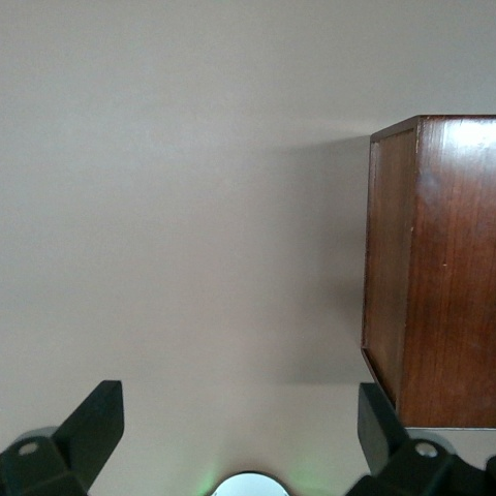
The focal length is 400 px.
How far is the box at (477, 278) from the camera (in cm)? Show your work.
Physical size ≈ 33.8 cm
Endpoints: (477, 116), (477, 426)
Size in the image = 426 − 116 = 310 px
Distance = focal length × physical size / size in the image = 400 × 33.8 / 310 = 43.6 cm
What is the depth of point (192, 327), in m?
0.67
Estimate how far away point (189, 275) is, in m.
0.65
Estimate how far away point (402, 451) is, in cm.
11.0
